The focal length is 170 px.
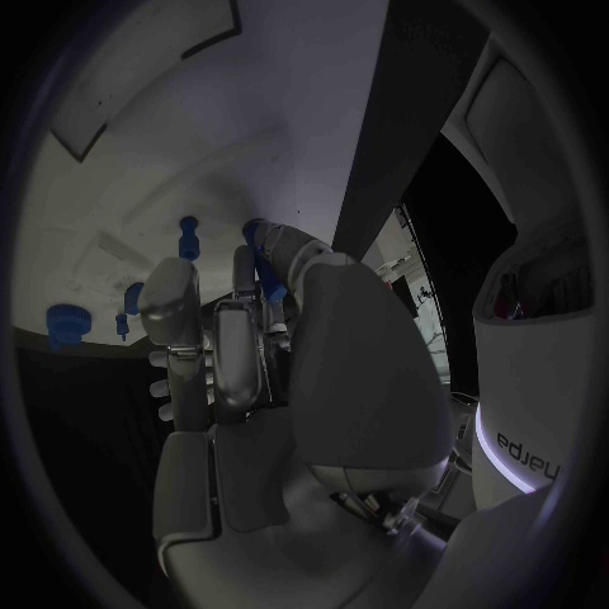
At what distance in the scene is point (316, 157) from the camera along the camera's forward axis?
9.7 cm

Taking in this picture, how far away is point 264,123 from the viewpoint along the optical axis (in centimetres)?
6.6

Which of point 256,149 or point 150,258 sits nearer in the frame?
point 256,149

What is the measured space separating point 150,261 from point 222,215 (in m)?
0.07

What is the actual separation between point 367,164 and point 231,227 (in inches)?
4.50

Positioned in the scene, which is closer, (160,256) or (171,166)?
(171,166)

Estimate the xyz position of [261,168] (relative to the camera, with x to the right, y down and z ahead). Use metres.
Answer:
(-0.022, -0.061, 0.085)

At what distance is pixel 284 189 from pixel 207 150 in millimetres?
55

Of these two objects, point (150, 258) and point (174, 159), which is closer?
point (174, 159)

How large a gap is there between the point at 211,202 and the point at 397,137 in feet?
0.46

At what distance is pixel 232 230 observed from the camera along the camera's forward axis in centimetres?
11.9

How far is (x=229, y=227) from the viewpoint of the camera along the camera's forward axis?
115 mm

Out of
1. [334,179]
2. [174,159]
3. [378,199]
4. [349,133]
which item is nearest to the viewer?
[174,159]

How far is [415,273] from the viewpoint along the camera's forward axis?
2.01 meters

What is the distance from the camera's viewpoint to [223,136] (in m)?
0.06

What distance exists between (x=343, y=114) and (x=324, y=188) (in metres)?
0.05

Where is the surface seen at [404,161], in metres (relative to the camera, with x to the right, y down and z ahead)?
(0.097, -0.105, 0.124)

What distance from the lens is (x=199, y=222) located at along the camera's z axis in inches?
3.85

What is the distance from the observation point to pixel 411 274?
2.04 meters

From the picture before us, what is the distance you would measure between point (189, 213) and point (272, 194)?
0.05 metres

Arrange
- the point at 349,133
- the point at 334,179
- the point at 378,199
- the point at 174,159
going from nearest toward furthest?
the point at 174,159, the point at 349,133, the point at 334,179, the point at 378,199

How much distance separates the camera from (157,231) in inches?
3.35

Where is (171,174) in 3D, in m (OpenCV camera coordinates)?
(-0.065, -0.051, 0.063)
